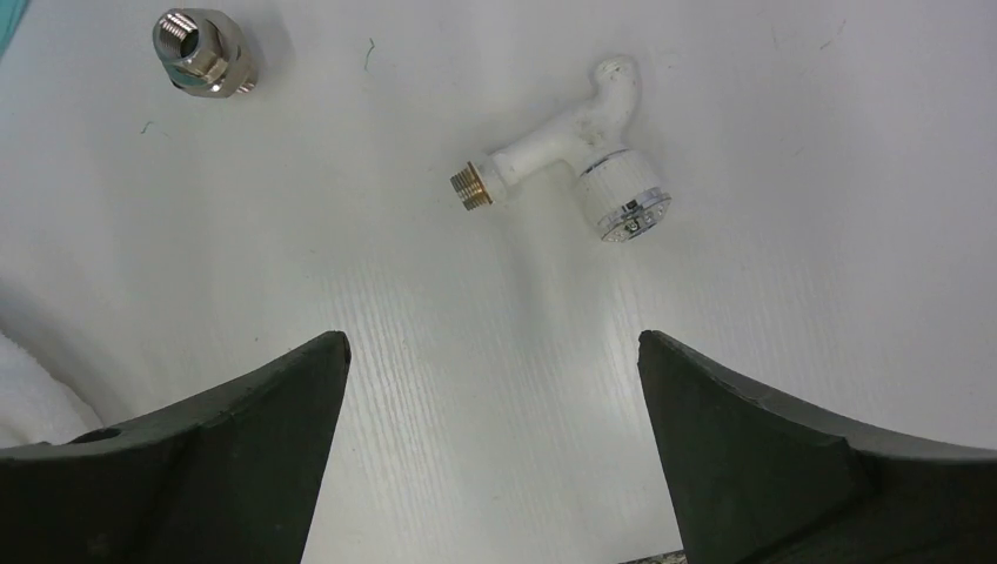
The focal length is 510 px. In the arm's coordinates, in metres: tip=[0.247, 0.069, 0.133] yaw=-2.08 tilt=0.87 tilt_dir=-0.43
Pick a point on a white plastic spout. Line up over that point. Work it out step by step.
White plastic spout: pixel (564, 135)
Going straight down, the gripper lands at: (514, 310)
Offset right in the picture ≈ 0.026 m
Offset up in the picture ≈ 0.088 m
Picture right, in the arm's axes = (cos(yaw), sin(yaw)) = (cos(-2.08), sin(-2.08)) = (-0.487, -0.873)
Picture up, in the arm's axes = (-sin(yaw), cos(yaw)) = (0.873, -0.487)
Move = offset right × picture right + offset up × picture up = 0.026 × (-0.487, -0.873) + 0.088 × (0.873, -0.487) = (0.064, -0.066) m
Goal = tip + move = (0.247, 0.069) + (0.064, -0.066) = (0.311, 0.003) m
Distance to move = √(0.064² + (-0.066)²) = 0.092 m
Lined up before the move (within 0.02 m)? 0.092 ≥ 0.02, so no
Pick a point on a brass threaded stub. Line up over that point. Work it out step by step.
Brass threaded stub: pixel (474, 186)
Going straight down, the gripper lands at: (514, 310)
Offset right in the picture ≈ -0.019 m
Offset up in the picture ≈ 0.063 m
Picture right, in the arm's axes = (cos(yaw), sin(yaw)) = (cos(-2.08), sin(-2.08)) = (-0.487, -0.873)
Picture up, in the arm's axes = (-sin(yaw), cos(yaw)) = (0.873, -0.487)
Move = offset right × picture right + offset up × picture up = -0.019 × (-0.487, -0.873) + 0.063 × (0.873, -0.487) = (0.064, -0.014) m
Goal = tip + move = (0.247, 0.069) + (0.064, -0.014) = (0.311, 0.055) m
Distance to move = √(0.064² + (-0.014)²) = 0.066 m
Lined up before the move (within 0.02 m)? 0.066 ≥ 0.02, so no
